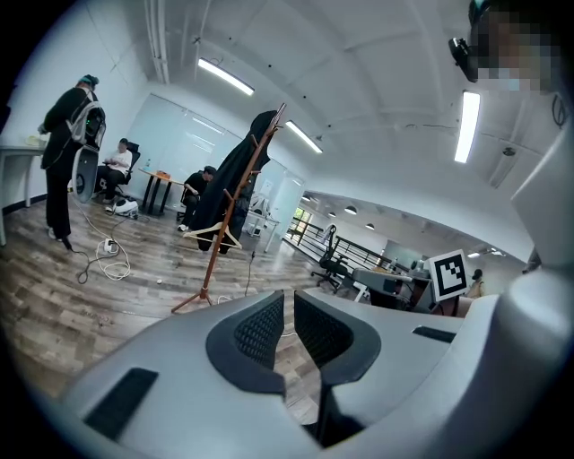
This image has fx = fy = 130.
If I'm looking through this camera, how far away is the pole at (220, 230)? 2.9 ft
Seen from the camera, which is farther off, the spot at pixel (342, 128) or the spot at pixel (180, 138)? the spot at pixel (342, 128)
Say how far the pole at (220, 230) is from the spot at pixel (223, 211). 0.5 ft
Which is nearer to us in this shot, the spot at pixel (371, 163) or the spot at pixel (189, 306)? the spot at pixel (189, 306)
